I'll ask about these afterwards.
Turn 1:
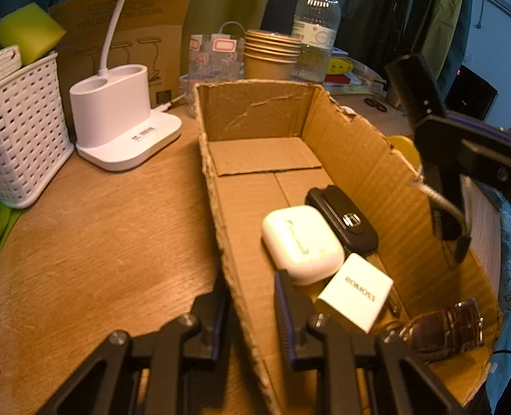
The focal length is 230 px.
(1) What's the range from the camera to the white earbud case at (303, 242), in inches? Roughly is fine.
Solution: 5 inches
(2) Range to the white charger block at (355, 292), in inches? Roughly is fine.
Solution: 4 inches
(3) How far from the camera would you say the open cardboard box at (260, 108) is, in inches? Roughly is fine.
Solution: 8 inches
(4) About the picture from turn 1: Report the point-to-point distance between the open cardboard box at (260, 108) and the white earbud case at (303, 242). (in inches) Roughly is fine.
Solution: 6 inches
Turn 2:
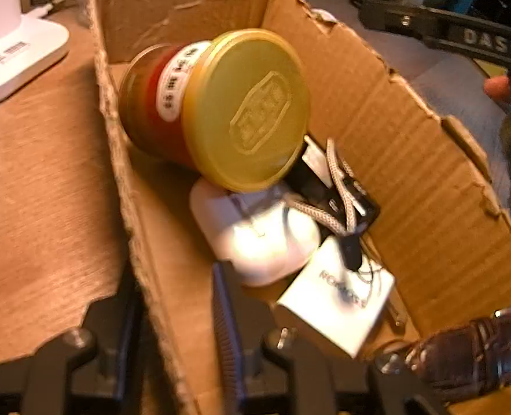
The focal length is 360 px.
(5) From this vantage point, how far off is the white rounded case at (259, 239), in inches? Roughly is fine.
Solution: 5 inches
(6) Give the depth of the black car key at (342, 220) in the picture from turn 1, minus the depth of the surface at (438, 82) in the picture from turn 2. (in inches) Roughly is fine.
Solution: -9 inches
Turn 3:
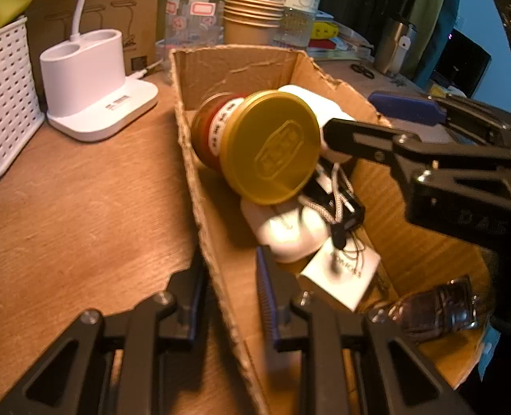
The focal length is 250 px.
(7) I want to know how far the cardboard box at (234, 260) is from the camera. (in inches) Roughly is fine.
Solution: 5 inches
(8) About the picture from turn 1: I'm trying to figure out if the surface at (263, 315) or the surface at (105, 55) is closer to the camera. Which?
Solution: The surface at (263, 315)
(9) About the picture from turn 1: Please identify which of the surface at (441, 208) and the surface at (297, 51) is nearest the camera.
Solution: The surface at (441, 208)
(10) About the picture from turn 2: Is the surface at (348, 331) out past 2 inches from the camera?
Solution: Yes
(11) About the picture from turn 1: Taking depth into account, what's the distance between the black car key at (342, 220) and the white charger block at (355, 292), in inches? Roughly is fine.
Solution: 2 inches
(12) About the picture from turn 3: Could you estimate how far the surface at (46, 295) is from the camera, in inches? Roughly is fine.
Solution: 4 inches
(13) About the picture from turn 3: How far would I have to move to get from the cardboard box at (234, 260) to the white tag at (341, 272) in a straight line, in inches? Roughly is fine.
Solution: 2 inches
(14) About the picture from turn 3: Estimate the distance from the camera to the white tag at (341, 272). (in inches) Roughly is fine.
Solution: 5 inches
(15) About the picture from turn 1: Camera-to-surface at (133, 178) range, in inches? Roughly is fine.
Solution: 7 inches
